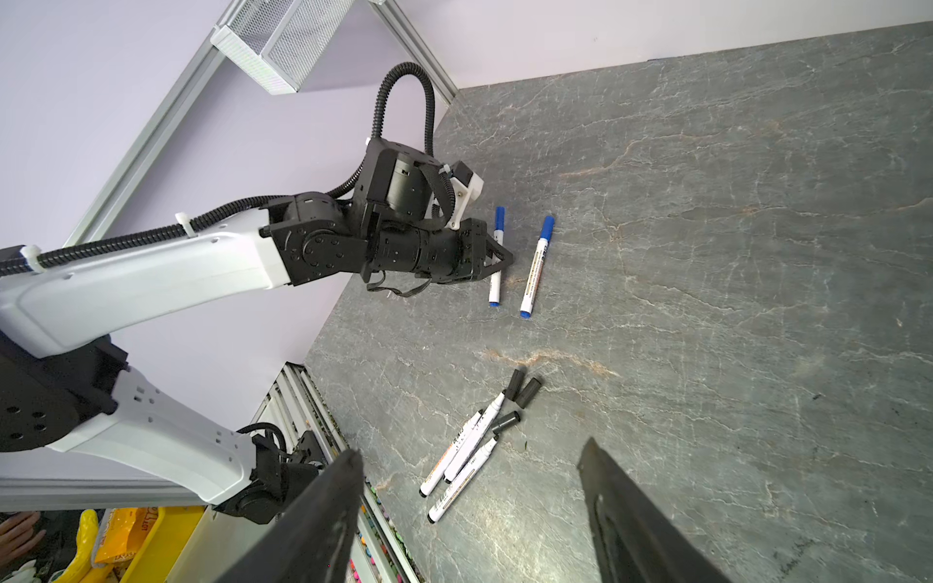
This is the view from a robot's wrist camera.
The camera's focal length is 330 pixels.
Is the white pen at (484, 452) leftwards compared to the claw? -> no
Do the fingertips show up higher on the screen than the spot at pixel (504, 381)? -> no
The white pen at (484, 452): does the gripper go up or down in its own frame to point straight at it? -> down
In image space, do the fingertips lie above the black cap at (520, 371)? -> no
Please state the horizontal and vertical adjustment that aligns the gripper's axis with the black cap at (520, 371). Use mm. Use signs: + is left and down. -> [-62, 183]
